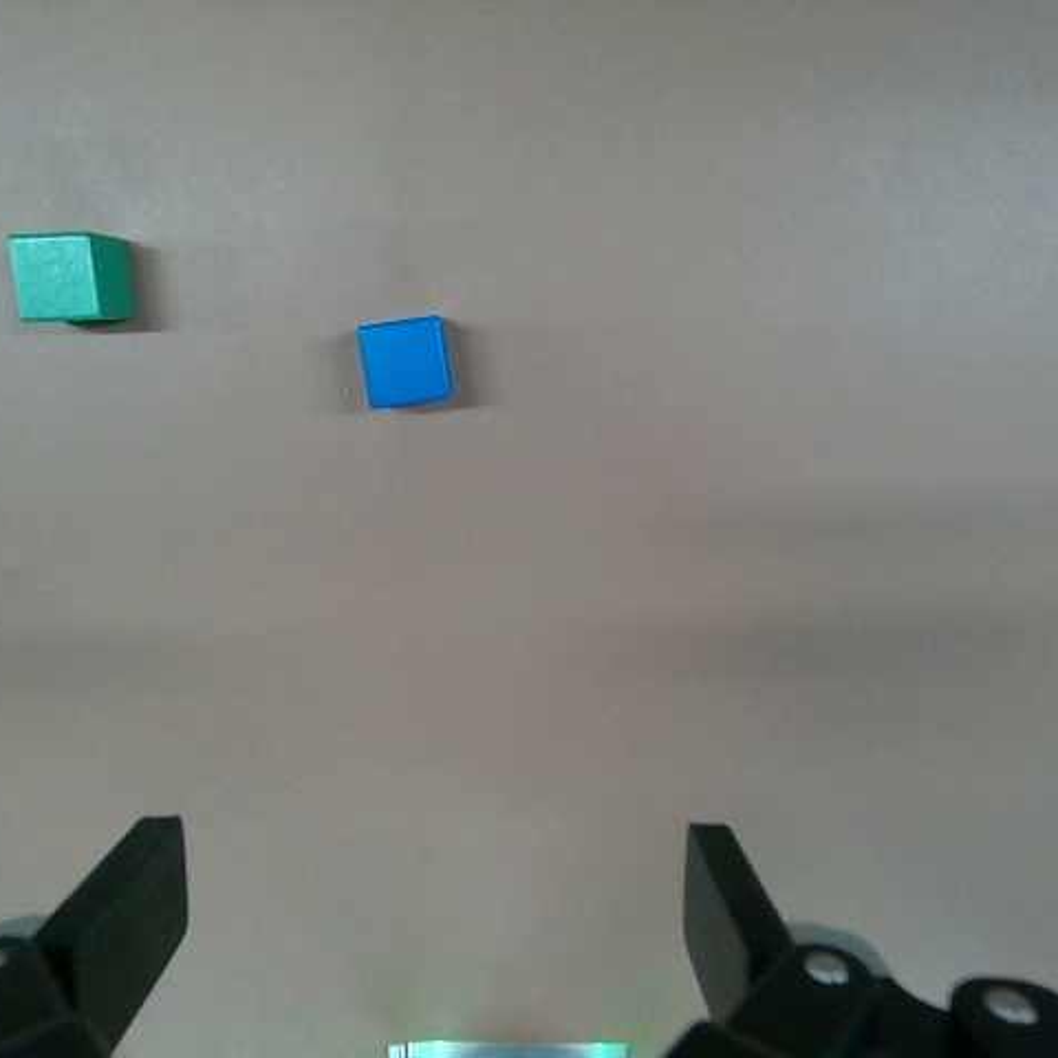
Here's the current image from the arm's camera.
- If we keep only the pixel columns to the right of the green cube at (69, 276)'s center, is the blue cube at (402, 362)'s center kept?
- Yes
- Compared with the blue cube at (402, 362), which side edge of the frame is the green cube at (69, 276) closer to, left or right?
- Left
